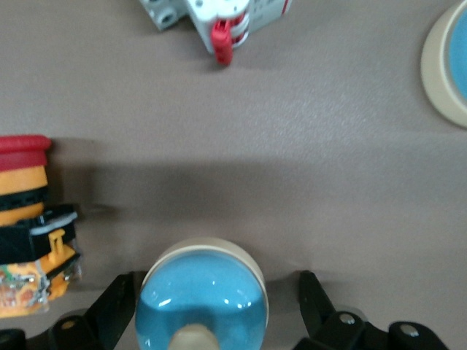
Q1. Do you know how far the fingertips are from the white breaker block at column 205, row 12 in millimetres? Just the number.
A1. 134

